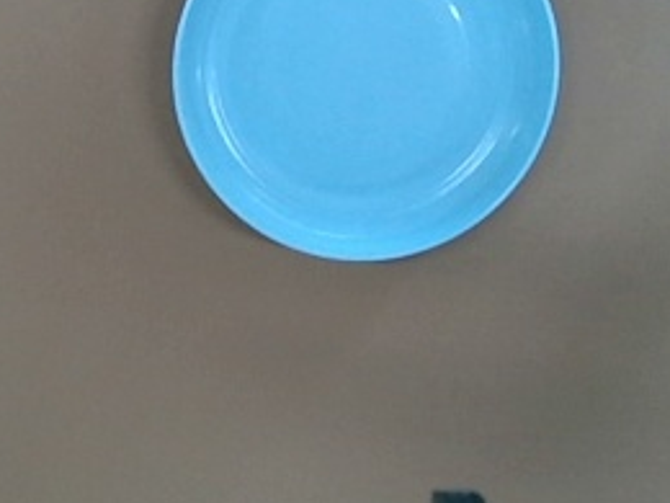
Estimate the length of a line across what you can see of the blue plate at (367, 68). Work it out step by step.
Real size ≈ 20.2 cm
Opposite edges: (171, 69), (560, 69)
Size in the image = 560 − 171 = 389 px
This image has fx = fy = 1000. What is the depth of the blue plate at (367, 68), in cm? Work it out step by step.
Distance from the camera = focal length × real size / size in the image = 1000 × 20.2 / 389 = 51.9 cm
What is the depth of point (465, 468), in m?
0.576
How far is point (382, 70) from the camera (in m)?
0.533
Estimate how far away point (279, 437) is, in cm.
57.5
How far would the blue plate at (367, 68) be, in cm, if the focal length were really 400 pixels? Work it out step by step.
Distance from the camera = focal length × real size / size in the image = 400 × 20.2 / 389 = 20.8 cm
